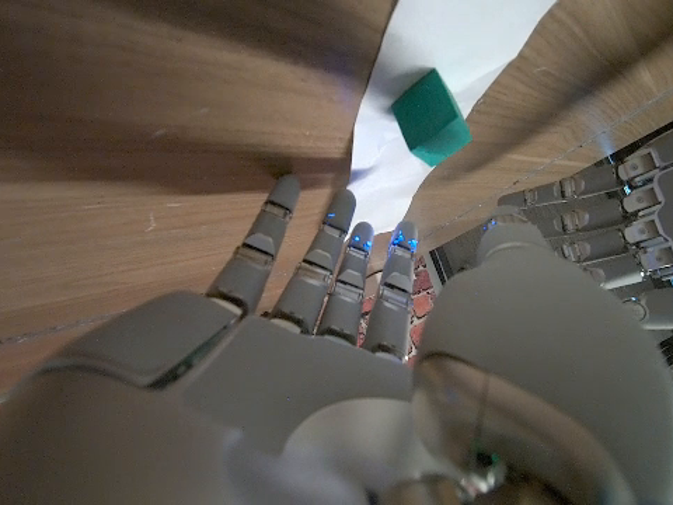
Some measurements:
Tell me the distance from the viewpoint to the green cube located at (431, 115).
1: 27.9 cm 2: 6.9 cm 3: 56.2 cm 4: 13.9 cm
4
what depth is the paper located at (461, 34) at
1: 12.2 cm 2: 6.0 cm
1
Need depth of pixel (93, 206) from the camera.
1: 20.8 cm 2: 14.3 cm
2
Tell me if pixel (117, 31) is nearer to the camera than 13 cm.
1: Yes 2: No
1
